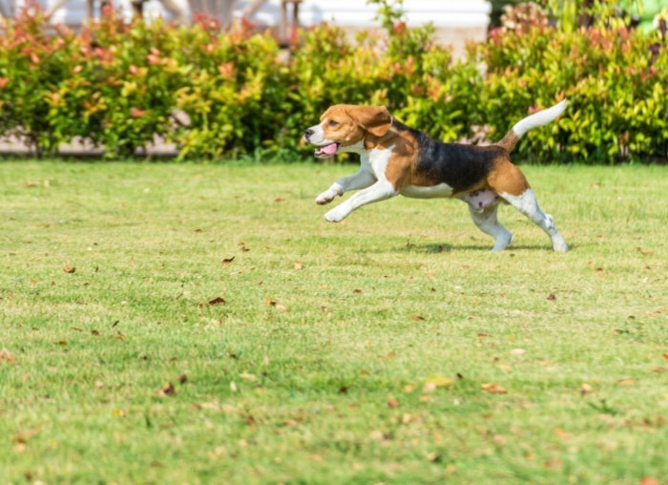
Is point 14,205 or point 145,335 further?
point 14,205

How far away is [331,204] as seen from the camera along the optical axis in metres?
22.6

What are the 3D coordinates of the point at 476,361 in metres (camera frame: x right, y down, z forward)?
(0.61, 0.51, 10.22)

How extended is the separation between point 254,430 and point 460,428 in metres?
0.72

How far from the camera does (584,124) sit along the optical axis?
90.9ft

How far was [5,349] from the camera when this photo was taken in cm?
1054

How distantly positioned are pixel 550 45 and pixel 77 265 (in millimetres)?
13790

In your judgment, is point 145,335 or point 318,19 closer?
point 145,335

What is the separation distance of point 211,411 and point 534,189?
15243mm

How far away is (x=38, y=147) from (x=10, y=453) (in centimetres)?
2209

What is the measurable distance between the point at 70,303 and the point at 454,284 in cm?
245

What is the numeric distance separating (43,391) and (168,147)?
2656 cm

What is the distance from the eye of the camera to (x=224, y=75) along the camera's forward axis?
1116 inches

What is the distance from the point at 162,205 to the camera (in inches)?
862

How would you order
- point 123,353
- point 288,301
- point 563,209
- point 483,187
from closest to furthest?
1. point 123,353
2. point 288,301
3. point 483,187
4. point 563,209

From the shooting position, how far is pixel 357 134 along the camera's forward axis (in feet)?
51.6

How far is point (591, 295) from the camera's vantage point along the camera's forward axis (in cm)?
1331

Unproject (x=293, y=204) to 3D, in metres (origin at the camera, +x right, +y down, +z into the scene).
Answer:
(-0.37, -0.35, 22.00)

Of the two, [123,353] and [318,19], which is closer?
[123,353]

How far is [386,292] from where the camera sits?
13414mm

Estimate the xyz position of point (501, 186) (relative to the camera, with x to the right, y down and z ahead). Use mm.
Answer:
(1134, -378, 16125)

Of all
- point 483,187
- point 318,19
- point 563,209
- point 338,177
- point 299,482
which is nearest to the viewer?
point 299,482

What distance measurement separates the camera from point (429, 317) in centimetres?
1206
